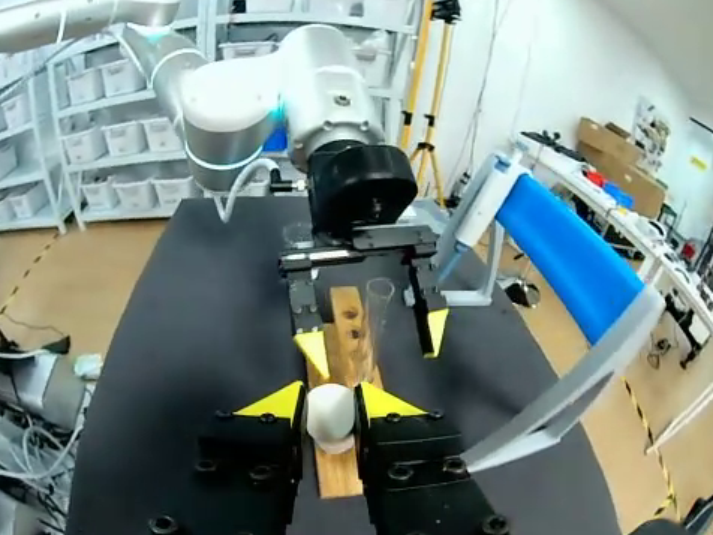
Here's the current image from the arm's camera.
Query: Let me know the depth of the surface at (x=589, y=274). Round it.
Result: Roughly 22 centimetres.
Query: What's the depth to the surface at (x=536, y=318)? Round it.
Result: Roughly 171 centimetres.
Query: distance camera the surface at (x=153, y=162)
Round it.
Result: Roughly 186 centimetres.
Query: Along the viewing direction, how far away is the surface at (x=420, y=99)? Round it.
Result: Roughly 215 centimetres.
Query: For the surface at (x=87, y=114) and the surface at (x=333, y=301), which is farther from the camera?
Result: The surface at (x=87, y=114).
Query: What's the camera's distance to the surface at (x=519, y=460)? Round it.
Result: Roughly 31 centimetres.
